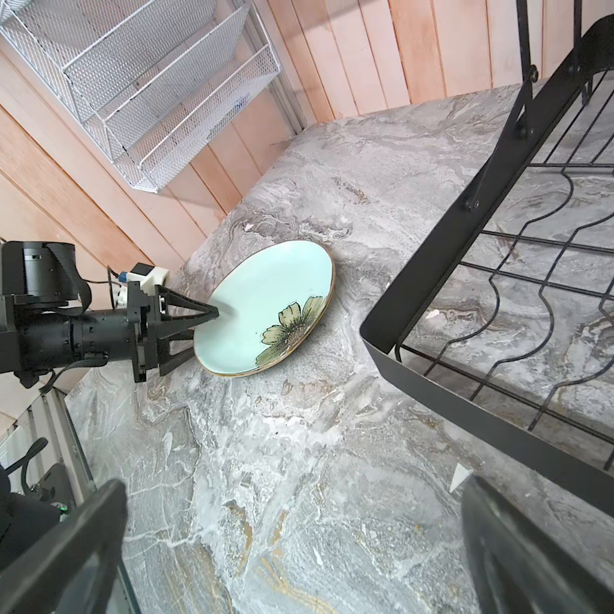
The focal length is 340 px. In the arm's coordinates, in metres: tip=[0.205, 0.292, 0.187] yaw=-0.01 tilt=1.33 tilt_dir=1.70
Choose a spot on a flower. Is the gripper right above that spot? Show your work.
Flower: at (283, 335)
Going straight down, the gripper lands at: (437, 602)
Gap right in the picture ≈ -0.096 m
Gap up in the picture ≈ 0.225 m
Picture right, in the arm's axes = (cos(yaw), sin(yaw)) = (cos(-0.01), sin(-0.01)) = (1.000, -0.010)
Picture up, in the arm's axes = (-sin(yaw), cos(yaw)) = (0.010, 1.000)
Move = gap right × picture right + gap up × picture up = -0.096 × (1.000, -0.010) + 0.225 × (0.010, 1.000) = (-0.094, 0.226) m
New position = tip + move = (0.205, 0.292) + (-0.094, 0.226) = (0.111, 0.518) m
Distance to move = √((-0.094)² + 0.226²) = 0.245 m
Lined up (within 0.02 m)? 0.245 ≥ 0.02, so no
